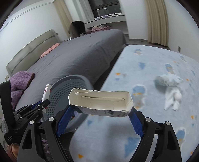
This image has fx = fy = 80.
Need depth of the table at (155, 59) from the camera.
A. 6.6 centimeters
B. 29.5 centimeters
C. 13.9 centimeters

B.

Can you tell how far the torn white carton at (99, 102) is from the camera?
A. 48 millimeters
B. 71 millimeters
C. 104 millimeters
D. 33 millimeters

C.

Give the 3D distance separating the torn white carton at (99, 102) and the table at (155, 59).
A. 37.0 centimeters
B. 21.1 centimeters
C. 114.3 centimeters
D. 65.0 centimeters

A.

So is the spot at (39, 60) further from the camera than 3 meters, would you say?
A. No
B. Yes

A.

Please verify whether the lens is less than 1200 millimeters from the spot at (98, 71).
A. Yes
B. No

A.

